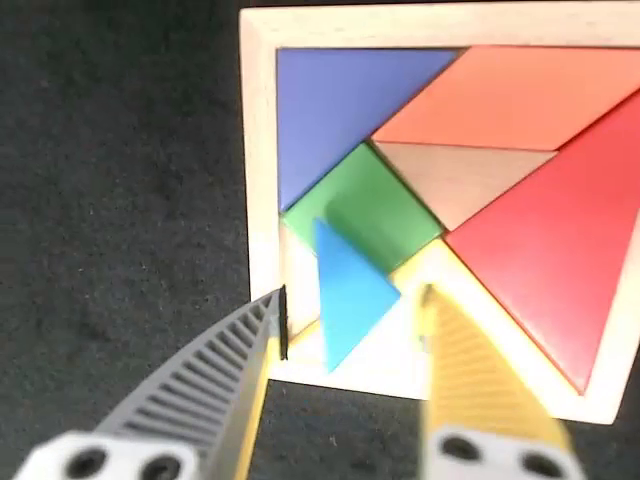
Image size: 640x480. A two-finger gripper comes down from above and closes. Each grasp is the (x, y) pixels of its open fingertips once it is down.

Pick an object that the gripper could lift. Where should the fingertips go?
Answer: [[293, 283], [439, 262]]

